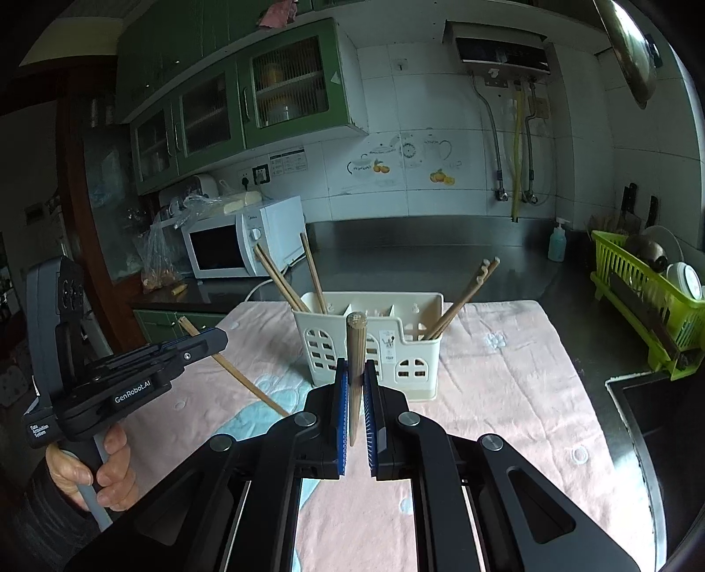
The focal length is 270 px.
Q: What is the direct line distance between the light wooden chopstick at (355, 365) and the soap bottle at (558, 242)? No need to be exact.
A: 102 cm
Q: Give me the range from the camera to the light wooden chopstick at (355, 365). No need to be exact.
A: 11 cm
Q: Camera distance of point (130, 223)? No need to be exact.
A: 106 cm
Q: Which one is farther, camera-wise: the soap bottle at (558, 242) or the cream utensil caddy at (375, 348)?
A: The soap bottle
Q: From where this photo was taken, how far away is the white microwave at (247, 242)? No need to be exact.
A: 87 cm
Q: how much farther is point (516, 110) compared to point (343, 302)
No need to be exact.
A: 33 cm
